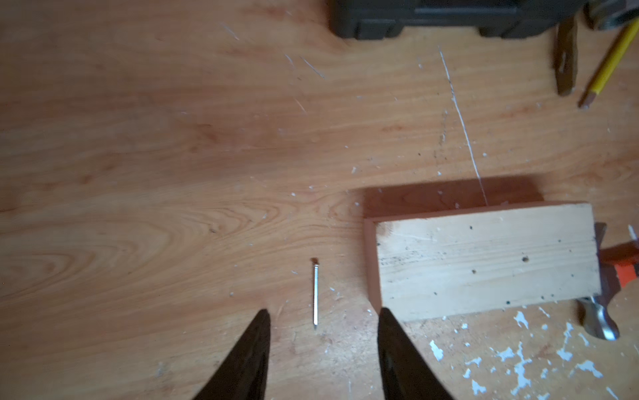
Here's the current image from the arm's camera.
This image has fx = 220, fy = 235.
Q1. I need to know whether the thin dark metal nail near (x=316, y=300) is less than 200 millimeters from the hand's fingertips. Yes or no?
A1. Yes.

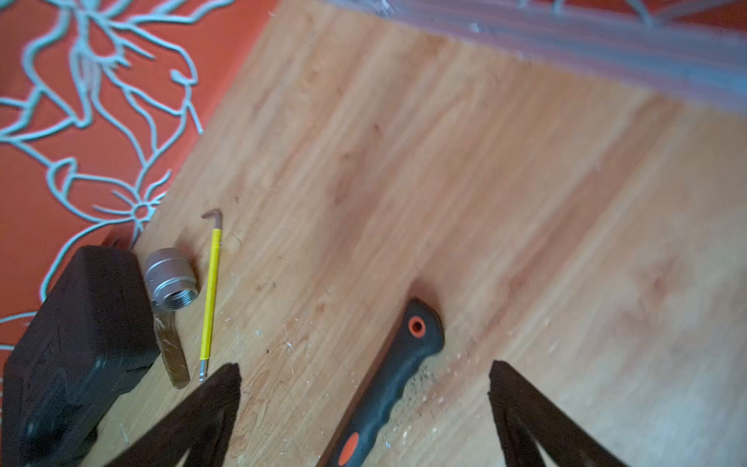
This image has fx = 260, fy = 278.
Q2. I need to know whether the yellow pencil near (x=211, y=299) is less than 200 millimeters from the hand's fingertips. Yes or no?
A2. No.

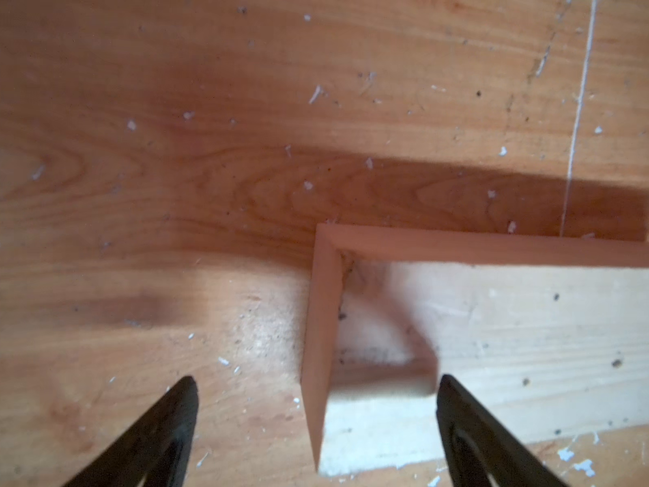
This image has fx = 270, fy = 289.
Q3. I need to know whether the block near (x=513, y=337) is less than 33 millimeters from the hand's fingertips. Yes or no?
A3. No.

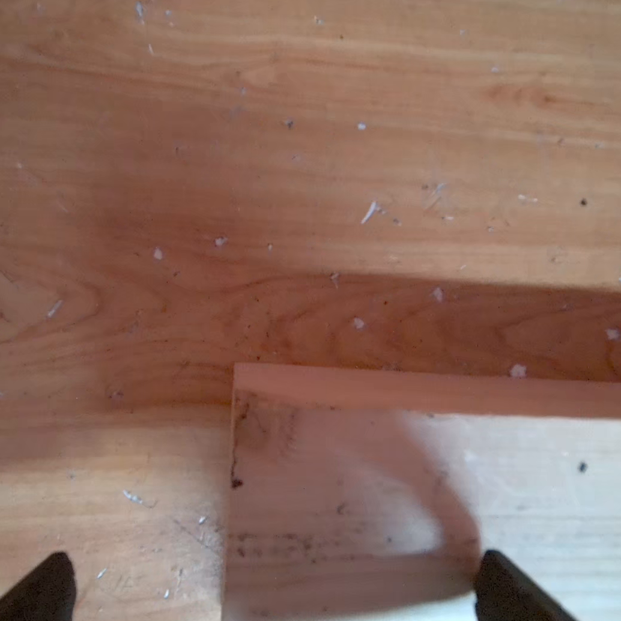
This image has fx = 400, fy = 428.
Q4. I need to know whether the pale wood block near (x=596, y=495) is less than 200 millimeters from the hand's fingertips. Yes or no?
A4. Yes.

